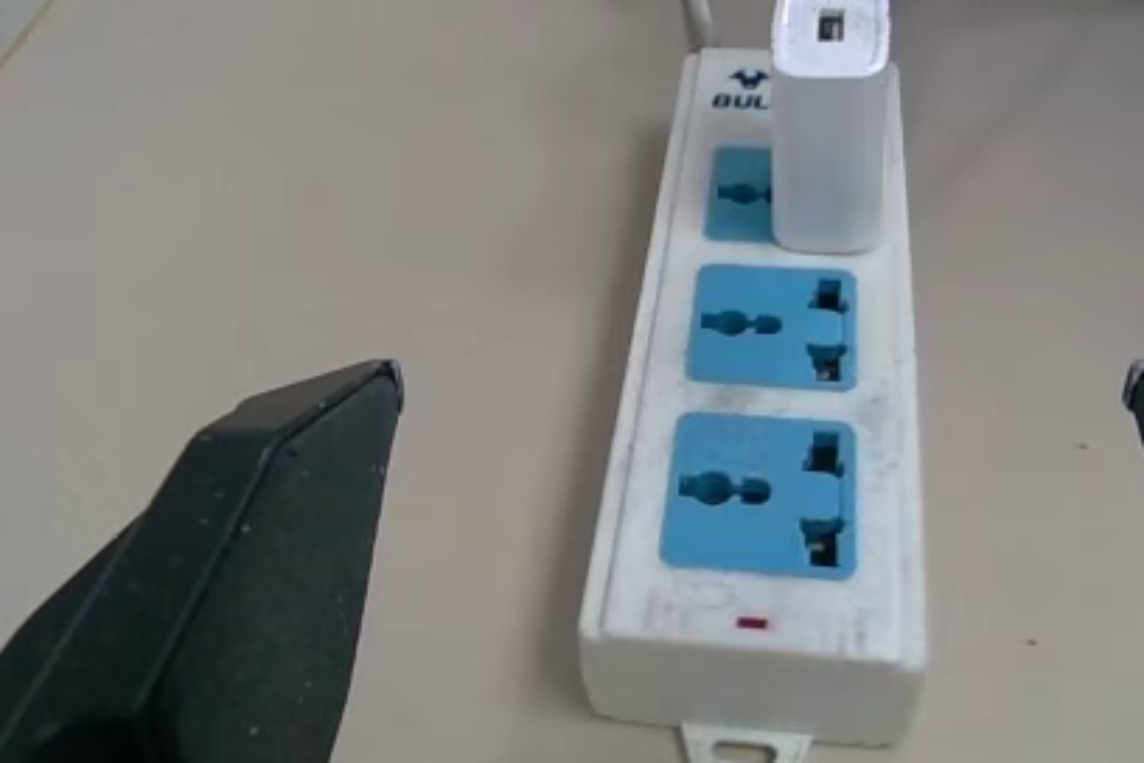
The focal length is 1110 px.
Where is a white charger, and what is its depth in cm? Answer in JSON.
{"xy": [834, 26], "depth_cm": 22.7}
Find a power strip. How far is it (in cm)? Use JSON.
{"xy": [752, 607], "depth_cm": 18.5}
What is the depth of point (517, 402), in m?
0.254
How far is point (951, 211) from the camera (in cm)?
29.4
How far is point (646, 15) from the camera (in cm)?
36.5
